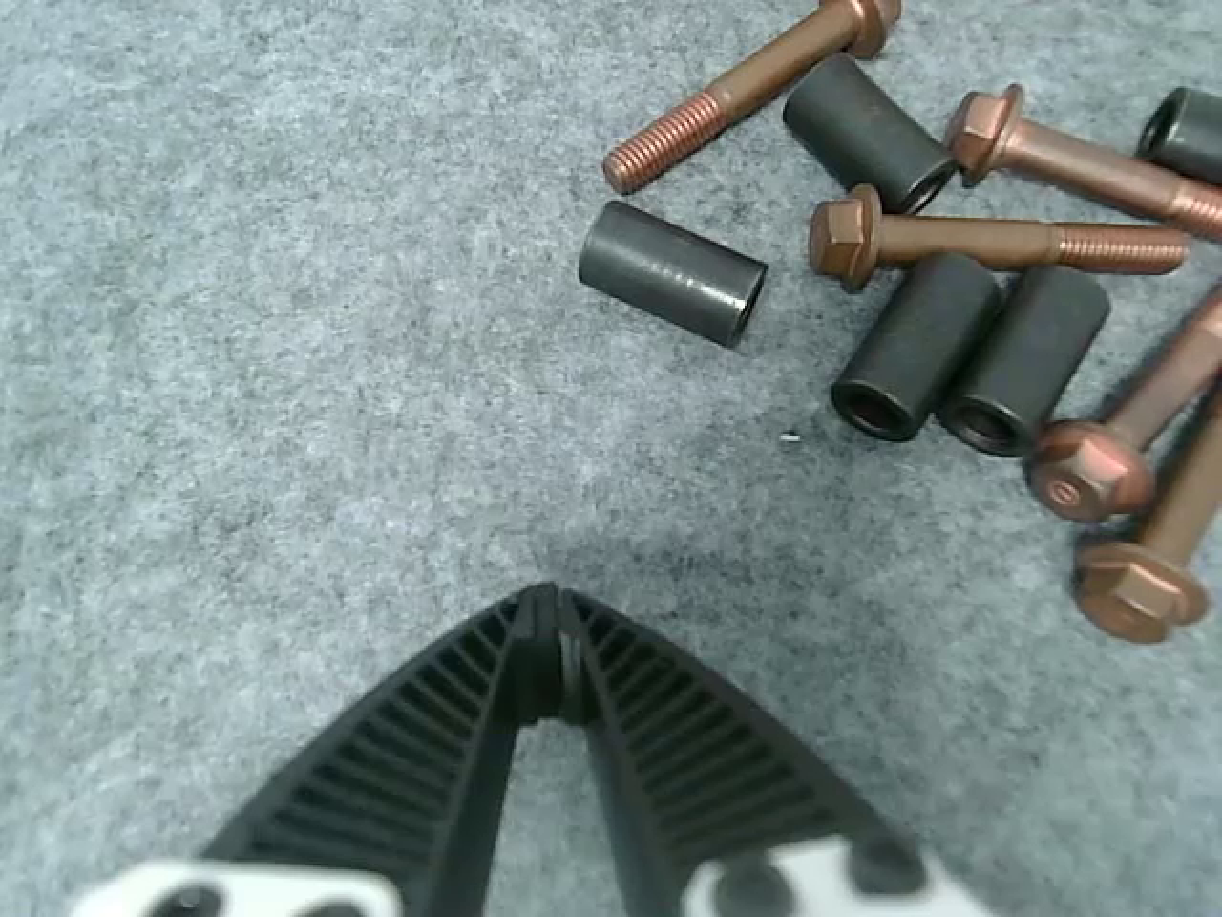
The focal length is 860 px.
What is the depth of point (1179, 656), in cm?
15.5
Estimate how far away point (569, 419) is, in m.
0.171
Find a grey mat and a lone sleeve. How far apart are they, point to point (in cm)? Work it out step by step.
Grey mat: at (231, 383), depth ≈ 17.5 cm
Lone sleeve: at (673, 274), depth ≈ 16.4 cm
Gap across the image ≈ 9.1 cm
Depth gap = 17.5 − 16.4 = 1.1 cm
Total distance = √(gap across the image² + depth gap²) = √(9.1² + 1.1²) = 9.2 cm
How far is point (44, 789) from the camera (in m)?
0.151
